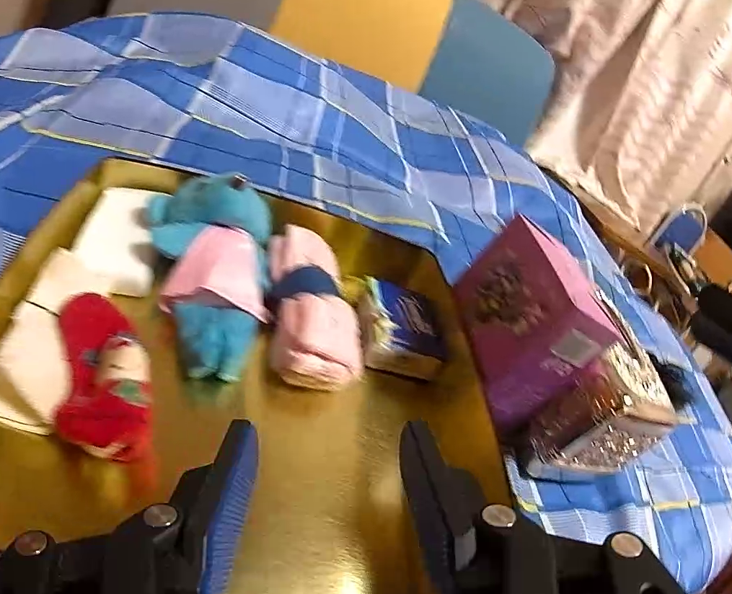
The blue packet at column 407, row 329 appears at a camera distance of 0.315m.
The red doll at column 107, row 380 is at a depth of 0.169m.
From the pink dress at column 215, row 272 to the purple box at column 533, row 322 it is 0.193m.
